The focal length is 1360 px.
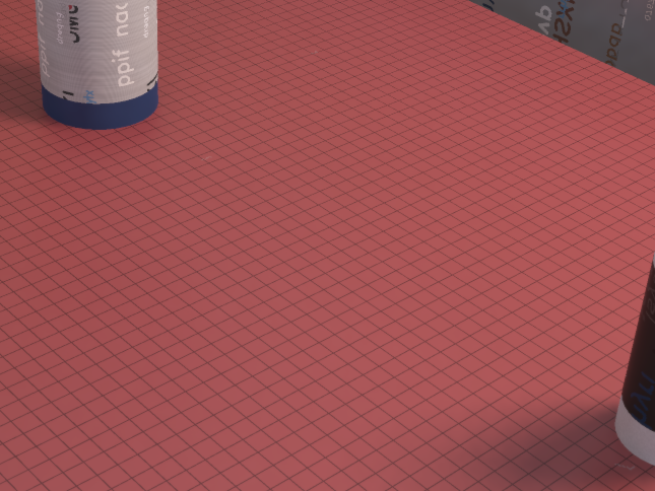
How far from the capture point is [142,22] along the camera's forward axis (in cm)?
67.4

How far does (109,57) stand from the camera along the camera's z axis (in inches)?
26.43

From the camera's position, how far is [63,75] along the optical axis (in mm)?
679

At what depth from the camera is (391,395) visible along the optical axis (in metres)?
0.53

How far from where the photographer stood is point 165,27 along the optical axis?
797 mm

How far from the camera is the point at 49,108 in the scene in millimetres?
698

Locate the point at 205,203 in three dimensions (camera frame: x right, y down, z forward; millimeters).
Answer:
(-57, -20, 640)

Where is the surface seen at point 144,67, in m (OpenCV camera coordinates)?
(-0.093, -0.090, 0.688)

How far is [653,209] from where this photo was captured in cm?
65.8

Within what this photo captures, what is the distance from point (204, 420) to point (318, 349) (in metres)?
0.06

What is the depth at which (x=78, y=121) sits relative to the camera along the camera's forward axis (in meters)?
0.69

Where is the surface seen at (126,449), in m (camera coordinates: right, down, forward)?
(-0.074, 0.075, 0.497)

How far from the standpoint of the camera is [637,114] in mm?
739
